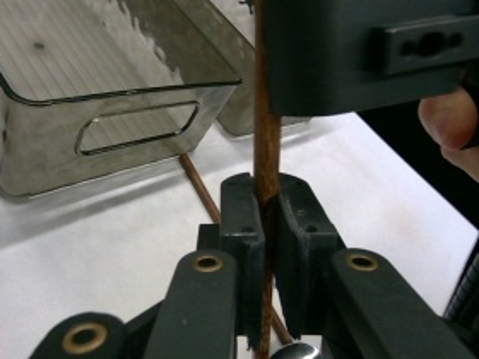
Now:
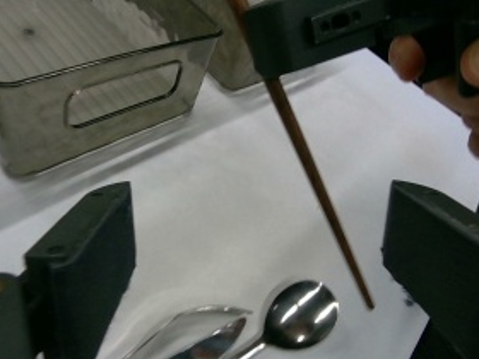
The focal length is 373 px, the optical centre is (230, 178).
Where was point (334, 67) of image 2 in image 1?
[327, 126]
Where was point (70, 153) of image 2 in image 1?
[70, 178]
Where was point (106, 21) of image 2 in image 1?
[117, 48]
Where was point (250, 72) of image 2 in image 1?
[254, 122]
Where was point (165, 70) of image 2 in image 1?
[179, 109]
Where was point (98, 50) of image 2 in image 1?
[106, 75]
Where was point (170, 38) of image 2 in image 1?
[183, 77]
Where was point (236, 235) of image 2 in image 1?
hidden
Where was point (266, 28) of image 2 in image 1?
moved
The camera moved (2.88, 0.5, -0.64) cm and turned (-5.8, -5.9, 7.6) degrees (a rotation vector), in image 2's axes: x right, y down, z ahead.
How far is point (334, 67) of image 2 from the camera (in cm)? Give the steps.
Same point in image 1: (327, 126)
Lens distortion: small
Without the rotation = (327, 126) rotated by (5.8, 5.9, -7.6) degrees = (361, 69)
Shift in x = 361 - 334 = 27 px
Pixels from centre = 361 - 230 = 131 px
Depth = (focal length · move right - pixels from centre · move ahead) / shift = (373 · 2.88 - 131 · (-0.64)) / 27 = (1074.24 - (-83.84)) / 27 = 1158.08 / 27 = 42.9 cm
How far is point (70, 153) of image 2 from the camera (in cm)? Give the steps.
Same point in image 1: (70, 178)
Lens distortion: small
Without the rotation = (70, 178) rotated by (5.8, 5.9, -7.6) degrees = (112, 159)
Shift in x = 112 - 70 = 42 px
Pixels from centre = 112 - 230 = -118 px
Depth = (focal length · move right - pixels from centre · move ahead) / shift = (373 · 2.88 - (-118) · (-0.64)) / 42 = (1074.24 - 75.52) / 42 = 998.72 / 42 = 23.8 cm
